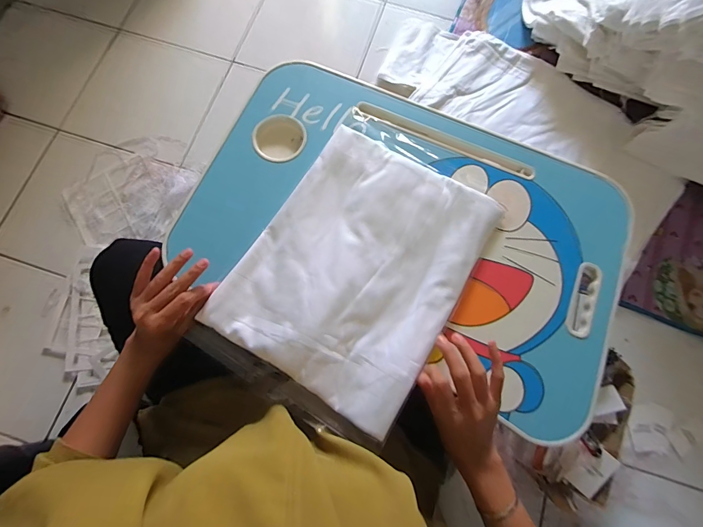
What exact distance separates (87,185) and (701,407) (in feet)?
4.442

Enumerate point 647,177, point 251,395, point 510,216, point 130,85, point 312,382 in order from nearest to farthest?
point 312,382 < point 251,395 < point 510,216 < point 647,177 < point 130,85

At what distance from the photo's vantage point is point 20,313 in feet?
2.313

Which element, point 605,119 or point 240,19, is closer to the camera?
point 605,119

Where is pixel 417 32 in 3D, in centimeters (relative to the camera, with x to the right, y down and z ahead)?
(16.7, -58.2, 89.3)

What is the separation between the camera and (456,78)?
83.4 cm

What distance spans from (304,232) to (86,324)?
1.779 ft

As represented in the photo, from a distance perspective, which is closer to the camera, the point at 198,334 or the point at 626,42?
the point at 198,334

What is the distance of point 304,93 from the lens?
54.3cm

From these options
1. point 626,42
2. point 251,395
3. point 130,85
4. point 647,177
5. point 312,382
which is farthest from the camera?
point 130,85

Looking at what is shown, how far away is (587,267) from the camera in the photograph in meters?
0.491

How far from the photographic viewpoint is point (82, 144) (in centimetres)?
80.8

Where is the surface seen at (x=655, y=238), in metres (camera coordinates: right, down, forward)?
(0.665, -0.054, 0.776)

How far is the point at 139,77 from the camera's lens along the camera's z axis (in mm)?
860

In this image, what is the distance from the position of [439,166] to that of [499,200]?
9.9 centimetres

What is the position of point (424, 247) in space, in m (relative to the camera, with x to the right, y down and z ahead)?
(0.097, -0.021, 0.468)

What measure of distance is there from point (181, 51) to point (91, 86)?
0.228m

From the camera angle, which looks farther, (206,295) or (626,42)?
(626,42)

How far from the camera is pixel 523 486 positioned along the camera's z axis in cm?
65.8

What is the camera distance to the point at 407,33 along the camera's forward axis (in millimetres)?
894

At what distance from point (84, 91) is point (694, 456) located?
59.67 inches

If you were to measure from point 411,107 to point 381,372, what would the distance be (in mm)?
402

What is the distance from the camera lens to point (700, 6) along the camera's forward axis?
1.819 ft
